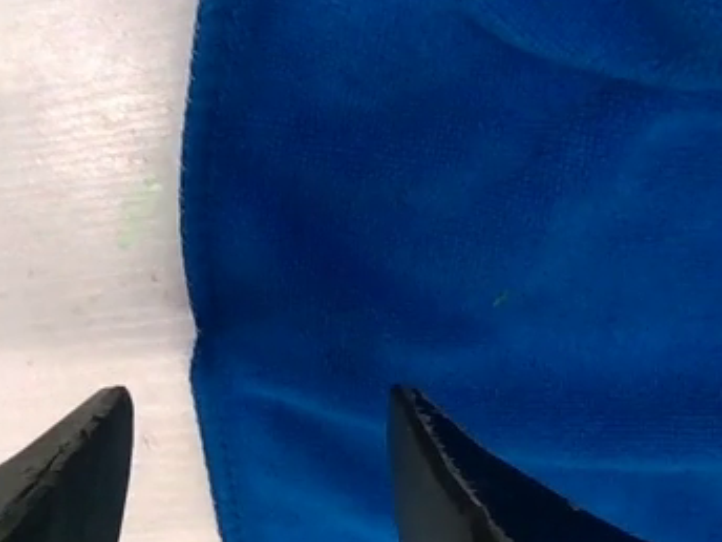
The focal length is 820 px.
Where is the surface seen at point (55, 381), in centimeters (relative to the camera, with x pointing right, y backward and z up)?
(-6.8, -17.8, -2.5)

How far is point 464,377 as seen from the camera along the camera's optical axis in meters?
0.173

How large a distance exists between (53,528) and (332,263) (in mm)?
79

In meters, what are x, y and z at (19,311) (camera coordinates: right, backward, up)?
(-0.072, -0.169, -0.009)

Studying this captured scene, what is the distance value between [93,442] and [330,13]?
78mm

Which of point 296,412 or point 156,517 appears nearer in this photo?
point 296,412

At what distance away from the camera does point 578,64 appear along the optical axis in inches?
5.43

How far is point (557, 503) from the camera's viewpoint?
0.095m

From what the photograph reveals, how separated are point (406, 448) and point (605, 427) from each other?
6.6 cm

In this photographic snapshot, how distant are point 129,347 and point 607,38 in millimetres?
112

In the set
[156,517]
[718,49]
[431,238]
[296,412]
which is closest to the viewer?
[718,49]

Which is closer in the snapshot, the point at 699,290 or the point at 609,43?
the point at 609,43

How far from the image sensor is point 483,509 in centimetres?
9.2

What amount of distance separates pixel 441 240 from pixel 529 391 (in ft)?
0.133

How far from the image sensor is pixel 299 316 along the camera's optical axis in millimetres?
167

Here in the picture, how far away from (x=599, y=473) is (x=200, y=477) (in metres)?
0.092

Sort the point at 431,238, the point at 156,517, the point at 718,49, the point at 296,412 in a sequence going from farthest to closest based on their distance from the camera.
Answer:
the point at 156,517 > the point at 296,412 > the point at 431,238 > the point at 718,49

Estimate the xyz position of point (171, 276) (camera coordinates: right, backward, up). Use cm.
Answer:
(-3.9, -16.4, -0.1)

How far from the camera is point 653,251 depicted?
15.8 cm

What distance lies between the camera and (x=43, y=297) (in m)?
0.167

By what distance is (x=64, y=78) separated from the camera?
143 millimetres

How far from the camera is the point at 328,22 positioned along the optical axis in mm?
137

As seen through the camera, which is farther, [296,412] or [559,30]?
[296,412]
